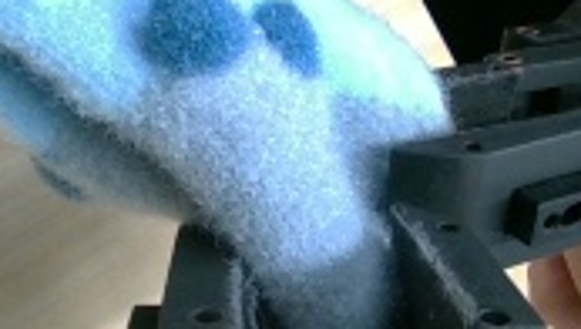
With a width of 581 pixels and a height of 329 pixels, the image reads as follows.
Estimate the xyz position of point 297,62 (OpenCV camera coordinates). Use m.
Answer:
(0.001, -0.013, 0.098)

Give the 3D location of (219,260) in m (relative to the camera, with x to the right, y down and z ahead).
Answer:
(-0.009, 0.012, 0.090)

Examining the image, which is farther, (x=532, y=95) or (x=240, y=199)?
(x=532, y=95)

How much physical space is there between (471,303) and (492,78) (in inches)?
3.28

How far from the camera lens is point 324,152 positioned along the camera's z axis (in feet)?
0.319

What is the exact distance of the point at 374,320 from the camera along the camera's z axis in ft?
0.310

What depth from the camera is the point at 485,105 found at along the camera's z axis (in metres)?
0.147

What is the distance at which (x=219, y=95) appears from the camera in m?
0.090

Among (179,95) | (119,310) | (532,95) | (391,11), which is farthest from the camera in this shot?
(391,11)

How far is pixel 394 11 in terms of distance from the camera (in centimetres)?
42.0

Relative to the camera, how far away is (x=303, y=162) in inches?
3.72

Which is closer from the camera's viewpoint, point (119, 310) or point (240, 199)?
point (240, 199)

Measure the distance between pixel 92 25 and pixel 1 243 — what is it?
0.095 meters

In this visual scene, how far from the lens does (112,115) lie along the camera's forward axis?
90mm

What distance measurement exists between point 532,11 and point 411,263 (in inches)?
18.52

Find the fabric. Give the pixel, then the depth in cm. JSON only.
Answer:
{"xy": [216, 105], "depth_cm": 9.0}

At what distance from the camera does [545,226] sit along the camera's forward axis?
10.8 centimetres
